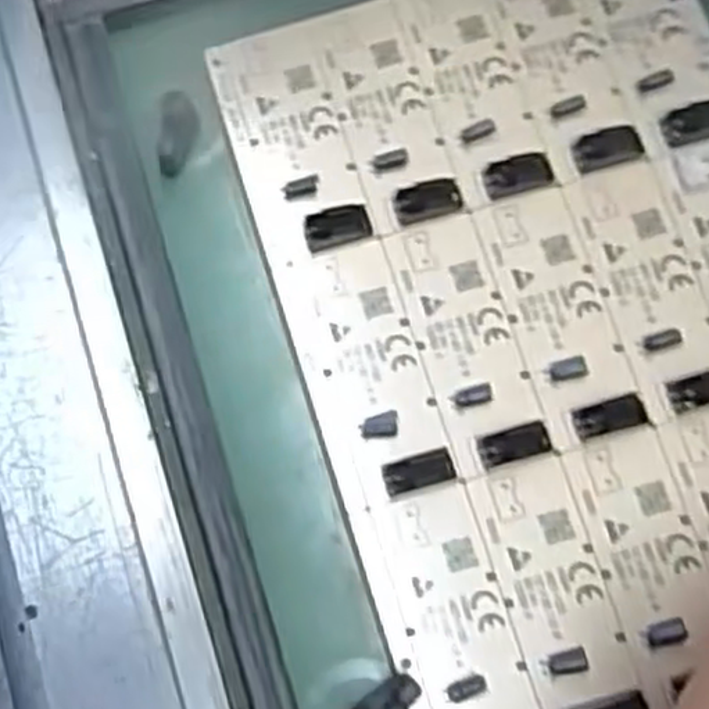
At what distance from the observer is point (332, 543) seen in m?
0.242

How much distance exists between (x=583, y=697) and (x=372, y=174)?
5.43 inches

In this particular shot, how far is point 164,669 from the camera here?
8.86 inches

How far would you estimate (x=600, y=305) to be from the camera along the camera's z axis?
0.260 metres

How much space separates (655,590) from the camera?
24.7 centimetres

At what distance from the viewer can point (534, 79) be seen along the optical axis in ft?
0.890

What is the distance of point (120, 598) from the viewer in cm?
22.6

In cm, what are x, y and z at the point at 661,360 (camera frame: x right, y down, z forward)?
(7.4, 0.1, 25.8)

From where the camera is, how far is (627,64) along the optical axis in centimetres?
27.4

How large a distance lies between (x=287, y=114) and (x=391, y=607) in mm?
130

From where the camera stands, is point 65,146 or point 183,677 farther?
point 65,146

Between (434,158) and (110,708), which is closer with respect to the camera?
(110,708)

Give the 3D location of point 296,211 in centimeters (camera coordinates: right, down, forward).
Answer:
(-1.6, -3.7, 25.7)

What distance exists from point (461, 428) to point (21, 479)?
10.9 centimetres

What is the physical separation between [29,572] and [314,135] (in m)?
0.134

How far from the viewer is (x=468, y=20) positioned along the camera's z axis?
0.899 feet

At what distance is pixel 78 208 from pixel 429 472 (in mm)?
112

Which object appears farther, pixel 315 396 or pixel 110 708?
pixel 315 396

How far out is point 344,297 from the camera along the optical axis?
25.5 cm

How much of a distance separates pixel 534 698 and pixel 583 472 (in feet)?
0.180

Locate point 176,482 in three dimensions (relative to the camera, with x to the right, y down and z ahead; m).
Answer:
(-0.045, 0.032, 0.243)
